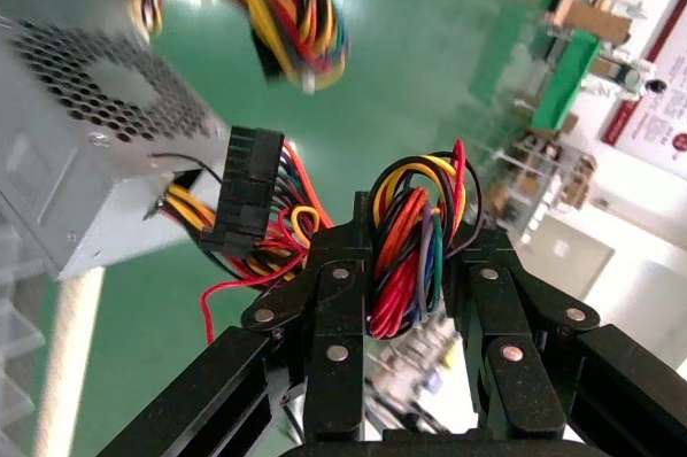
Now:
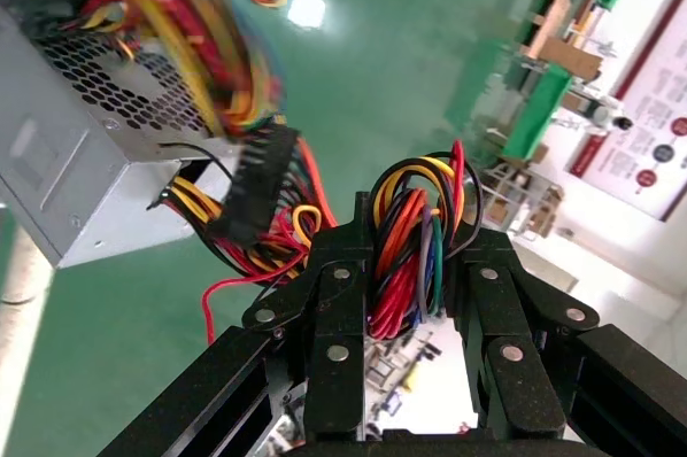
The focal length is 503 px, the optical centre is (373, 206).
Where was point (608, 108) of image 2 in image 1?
[640, 72]
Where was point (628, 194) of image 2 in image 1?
[665, 160]
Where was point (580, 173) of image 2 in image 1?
[613, 141]
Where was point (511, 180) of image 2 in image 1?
[541, 153]
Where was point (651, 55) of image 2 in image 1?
[684, 13]
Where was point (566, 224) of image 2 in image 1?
[600, 194]
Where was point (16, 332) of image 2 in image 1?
[79, 303]
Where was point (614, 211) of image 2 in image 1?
[650, 178]
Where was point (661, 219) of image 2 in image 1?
out of view
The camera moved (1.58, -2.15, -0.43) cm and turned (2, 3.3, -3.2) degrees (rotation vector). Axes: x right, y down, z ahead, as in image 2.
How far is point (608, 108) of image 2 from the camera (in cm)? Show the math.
Match in image 1: (640, 72)
Lens distortion: small
Without the rotation = (640, 72) rotated by (-2, -3.3, 3.2) degrees = (608, 108)
Parallax in x = 608 - 608 = 0 px, too small to triangulate
Estimated depth: about 803.5 cm
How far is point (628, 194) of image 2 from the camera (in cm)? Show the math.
Match in image 1: (665, 160)
Lens distortion: small
Without the rotation = (665, 160) rotated by (-2, -3.3, 3.2) degrees = (628, 194)
Parallax in x = 628 - 628 = 0 px, too small to triangulate
Estimated depth: about 1053.6 cm
